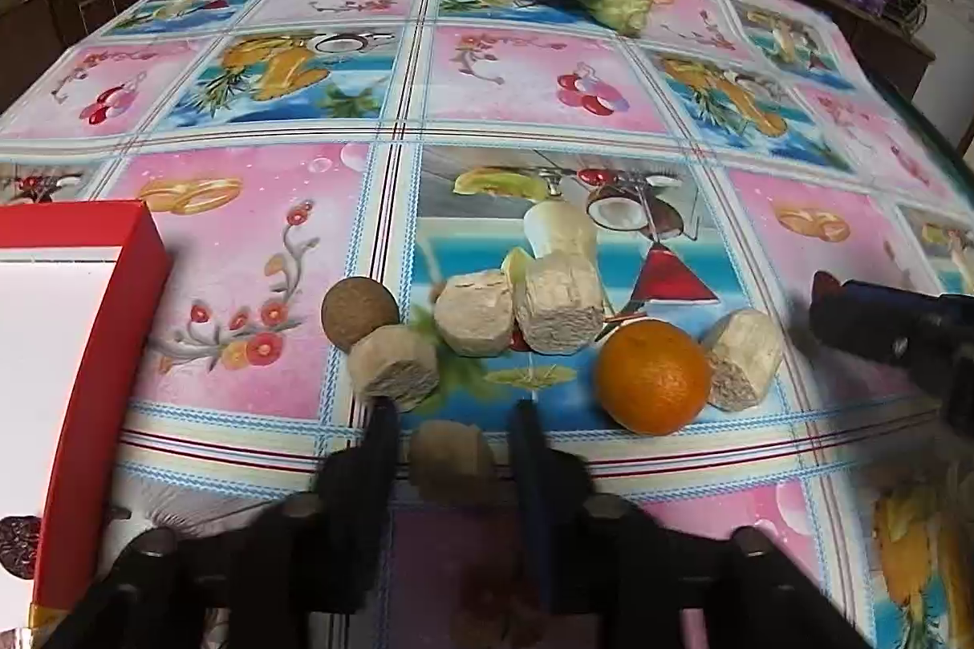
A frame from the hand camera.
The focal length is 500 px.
I'm trying to figure out which is smaller in real life, the orange at (649, 373) or the small brown round fruit at (359, 304). Which is it?
small brown round fruit
To end up at the orange at (649, 373), should the small brown round fruit at (359, 304) be nudged left or right?
right
